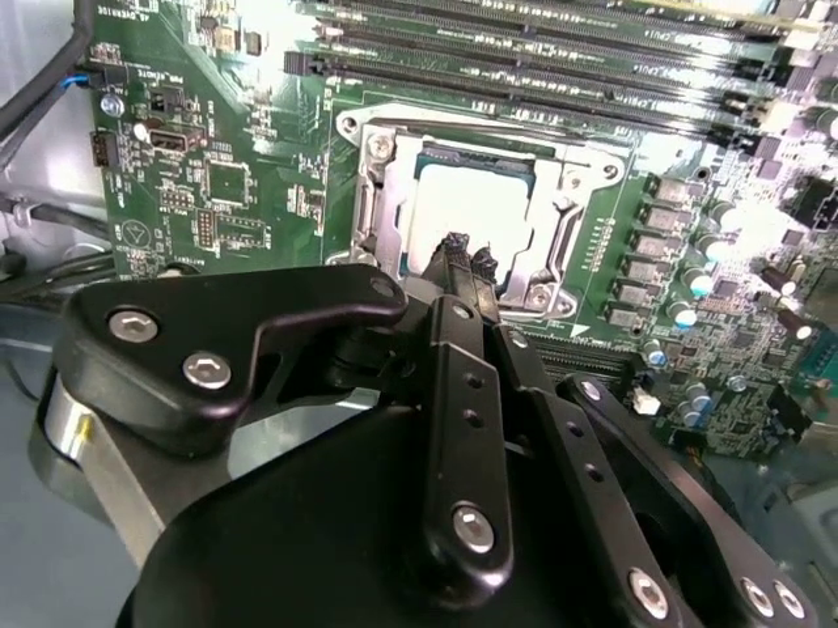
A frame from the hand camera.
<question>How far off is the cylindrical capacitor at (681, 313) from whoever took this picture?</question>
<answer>199 millimeters</answer>
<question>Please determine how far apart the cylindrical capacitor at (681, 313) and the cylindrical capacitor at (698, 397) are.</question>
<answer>43 millimeters</answer>
